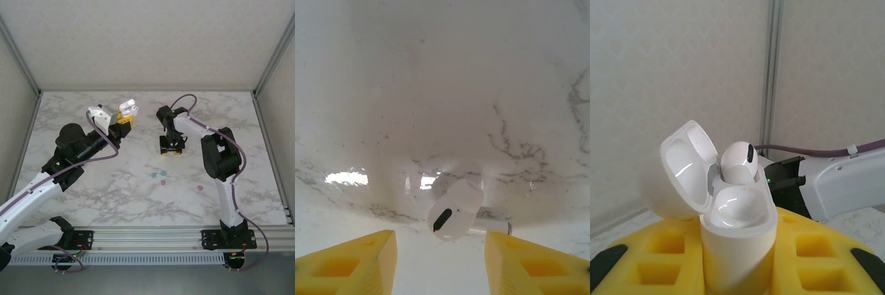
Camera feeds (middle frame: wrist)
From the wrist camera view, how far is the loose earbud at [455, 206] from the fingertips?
17 mm
